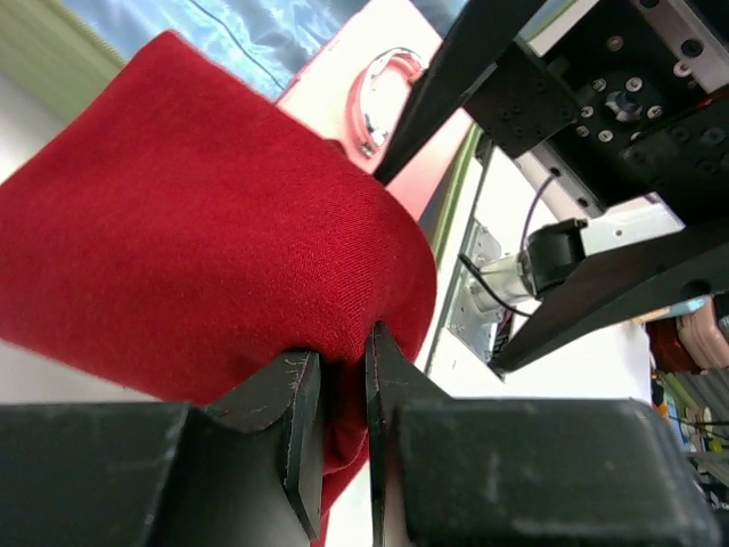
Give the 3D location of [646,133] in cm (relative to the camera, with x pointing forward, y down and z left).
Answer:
(16.0, -5.1, -10.1)

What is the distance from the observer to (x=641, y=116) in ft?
0.54

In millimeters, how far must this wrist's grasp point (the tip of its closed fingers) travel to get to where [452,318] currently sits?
428

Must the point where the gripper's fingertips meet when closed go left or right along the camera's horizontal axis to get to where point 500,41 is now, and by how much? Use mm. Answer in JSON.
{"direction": "right", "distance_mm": 51}

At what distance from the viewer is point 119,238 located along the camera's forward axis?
12.3cm

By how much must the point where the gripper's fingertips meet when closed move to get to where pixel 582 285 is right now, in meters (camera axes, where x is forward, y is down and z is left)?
(0.045, -0.014, -0.100)

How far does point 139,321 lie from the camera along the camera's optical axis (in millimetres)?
122

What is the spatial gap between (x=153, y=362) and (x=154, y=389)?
0.01m

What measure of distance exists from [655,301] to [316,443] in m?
0.14

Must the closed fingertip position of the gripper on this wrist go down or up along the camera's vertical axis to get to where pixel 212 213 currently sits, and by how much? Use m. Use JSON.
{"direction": "up", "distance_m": 0.035}

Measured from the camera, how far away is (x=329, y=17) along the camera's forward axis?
1.865ft

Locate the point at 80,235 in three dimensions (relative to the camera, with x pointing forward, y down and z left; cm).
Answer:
(12.7, -1.1, 8.3)

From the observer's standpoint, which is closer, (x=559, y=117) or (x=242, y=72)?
(x=559, y=117)

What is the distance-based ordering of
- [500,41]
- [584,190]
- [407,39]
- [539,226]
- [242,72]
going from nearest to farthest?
[500,41] < [584,190] < [407,39] < [242,72] < [539,226]

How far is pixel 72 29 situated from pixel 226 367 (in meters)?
0.23

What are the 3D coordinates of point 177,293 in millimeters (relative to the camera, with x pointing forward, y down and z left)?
(118, 5, 51)

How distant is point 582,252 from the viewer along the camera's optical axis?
0.49 m

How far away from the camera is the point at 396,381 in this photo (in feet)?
0.30

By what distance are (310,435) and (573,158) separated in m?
0.17

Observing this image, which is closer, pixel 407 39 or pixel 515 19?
pixel 515 19

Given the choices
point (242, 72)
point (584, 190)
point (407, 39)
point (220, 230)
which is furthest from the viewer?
point (242, 72)

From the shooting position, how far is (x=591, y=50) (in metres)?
0.16

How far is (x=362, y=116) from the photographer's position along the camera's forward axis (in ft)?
0.97

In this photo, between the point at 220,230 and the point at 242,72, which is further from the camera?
the point at 242,72

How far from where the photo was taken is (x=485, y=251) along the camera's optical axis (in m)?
0.66

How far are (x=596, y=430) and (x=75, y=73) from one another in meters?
0.33

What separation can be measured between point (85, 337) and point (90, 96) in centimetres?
21.9
